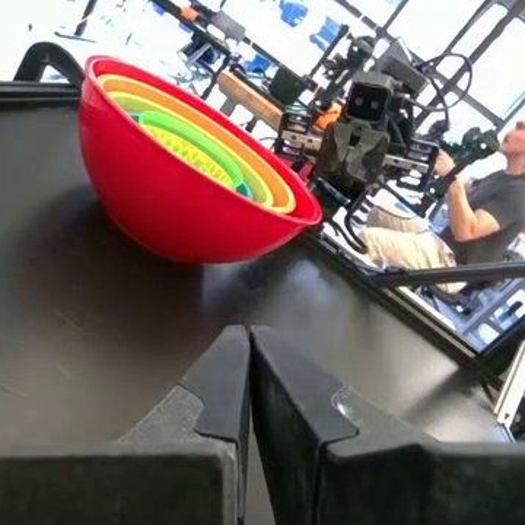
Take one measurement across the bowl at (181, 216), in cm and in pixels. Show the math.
Actual size ~ 19.9 cm
Edges: (80, 104), (273, 248)
Size in pixels = sqrt((273 - 80)**2 + (248 - 104)**2) = 241 px
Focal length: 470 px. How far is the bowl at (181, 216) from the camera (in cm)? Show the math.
Distance from the camera = focal length * actual size / size in pixels = 470 * 19.9 / 241 = 38.8 cm
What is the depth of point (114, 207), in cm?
40.3
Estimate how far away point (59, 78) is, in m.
0.648
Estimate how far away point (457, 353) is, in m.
0.764
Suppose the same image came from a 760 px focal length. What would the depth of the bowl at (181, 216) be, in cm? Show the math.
Distance from the camera = focal length * actual size / size in pixels = 760 * 19.9 / 241 = 62.8 cm
